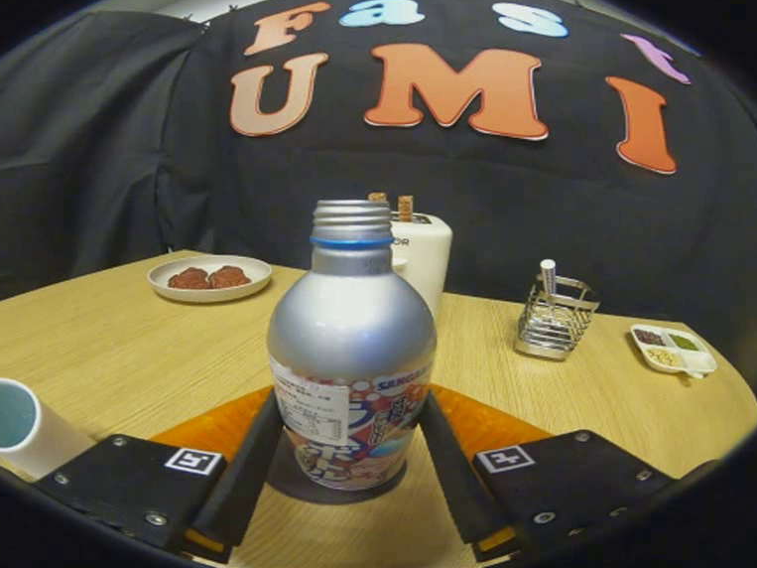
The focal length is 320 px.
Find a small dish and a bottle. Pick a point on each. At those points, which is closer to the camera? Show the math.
Small dish: at (211, 262), depth ≈ 61.2 cm
Bottle: at (353, 322), depth ≈ 10.0 cm
Depths: 10.0 < 61.2
Closer to the camera: bottle
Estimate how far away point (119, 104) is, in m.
0.615
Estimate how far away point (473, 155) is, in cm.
60.0
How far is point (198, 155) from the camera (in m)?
0.788
